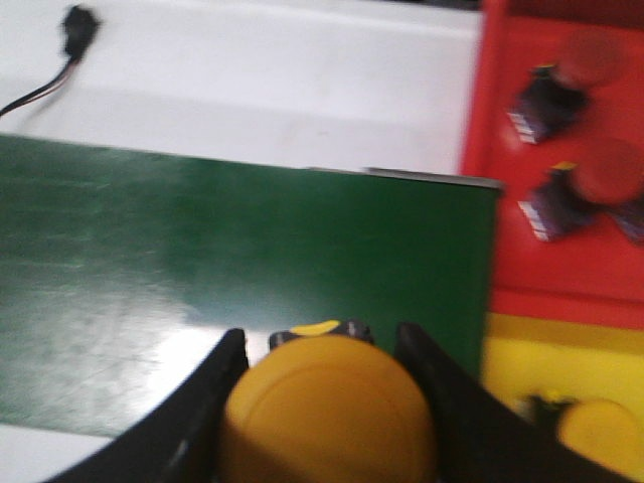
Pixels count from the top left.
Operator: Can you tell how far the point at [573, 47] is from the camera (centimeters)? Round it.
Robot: ~28 cm
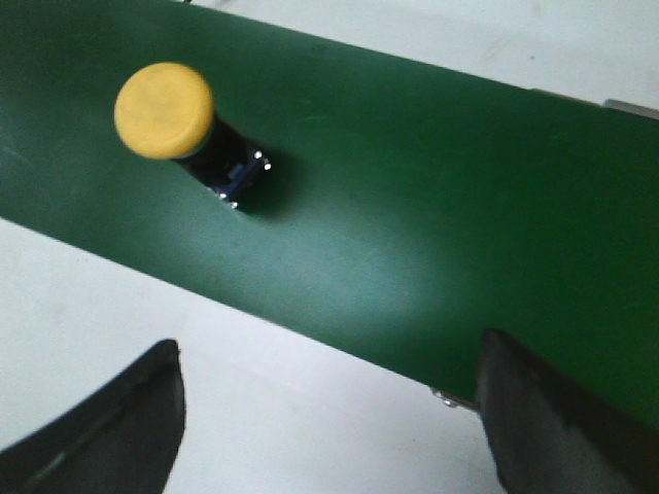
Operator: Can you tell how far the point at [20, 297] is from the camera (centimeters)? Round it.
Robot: ~33 cm
